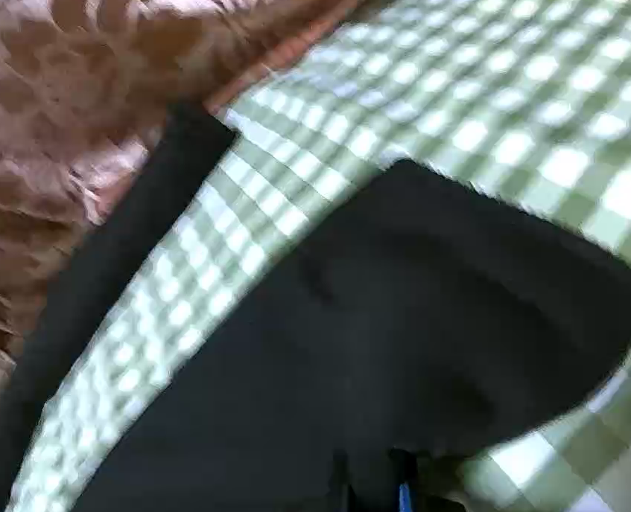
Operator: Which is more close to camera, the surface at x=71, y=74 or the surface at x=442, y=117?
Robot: The closer one is the surface at x=442, y=117.
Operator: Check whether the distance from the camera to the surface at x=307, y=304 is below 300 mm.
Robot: Yep
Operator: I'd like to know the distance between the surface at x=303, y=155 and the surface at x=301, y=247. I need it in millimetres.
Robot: approx 84 mm
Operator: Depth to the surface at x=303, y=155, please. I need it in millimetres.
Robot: About 270 mm from the camera.
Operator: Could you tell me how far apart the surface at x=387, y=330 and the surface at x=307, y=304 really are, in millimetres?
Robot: Close to 44 mm.
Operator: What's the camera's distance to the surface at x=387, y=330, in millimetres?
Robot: Its depth is about 146 mm.
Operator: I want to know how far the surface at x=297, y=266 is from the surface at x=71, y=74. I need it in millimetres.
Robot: It comes to 302 mm.
